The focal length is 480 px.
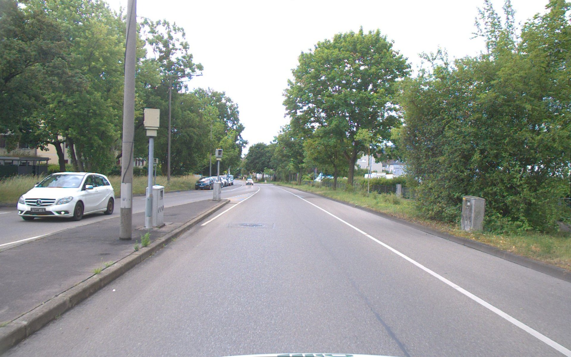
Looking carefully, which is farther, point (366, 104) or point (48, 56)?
point (366, 104)

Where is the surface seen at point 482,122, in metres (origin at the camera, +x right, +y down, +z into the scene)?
(5.30, -1.40, 13.22)

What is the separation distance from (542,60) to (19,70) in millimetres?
23249

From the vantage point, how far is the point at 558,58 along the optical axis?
52.4ft

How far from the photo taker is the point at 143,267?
799cm

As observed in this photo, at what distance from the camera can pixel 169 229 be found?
12.2m

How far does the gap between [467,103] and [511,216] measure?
131 inches

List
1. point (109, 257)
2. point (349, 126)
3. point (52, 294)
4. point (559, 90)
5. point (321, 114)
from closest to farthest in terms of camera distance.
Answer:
point (52, 294) → point (109, 257) → point (559, 90) → point (349, 126) → point (321, 114)

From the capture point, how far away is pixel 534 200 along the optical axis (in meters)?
12.4

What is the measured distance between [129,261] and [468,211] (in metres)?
9.36

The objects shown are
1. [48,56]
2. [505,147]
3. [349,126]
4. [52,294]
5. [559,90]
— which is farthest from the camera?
[349,126]

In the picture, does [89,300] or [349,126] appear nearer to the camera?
[89,300]

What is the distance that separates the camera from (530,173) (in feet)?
48.3

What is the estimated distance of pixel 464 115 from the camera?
1367 cm

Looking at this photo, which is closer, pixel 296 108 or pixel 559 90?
pixel 559 90

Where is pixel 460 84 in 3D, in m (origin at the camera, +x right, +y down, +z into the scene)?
(5.36, -2.74, 15.12)

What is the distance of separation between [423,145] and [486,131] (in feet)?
9.03

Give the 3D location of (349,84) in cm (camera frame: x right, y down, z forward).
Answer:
(477, -698, 3882)

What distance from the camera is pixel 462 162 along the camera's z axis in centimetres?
1428

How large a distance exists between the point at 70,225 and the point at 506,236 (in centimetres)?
1189

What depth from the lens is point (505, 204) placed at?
14.3m

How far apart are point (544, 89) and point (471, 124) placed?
2427 mm

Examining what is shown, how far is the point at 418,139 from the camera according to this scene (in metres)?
17.1
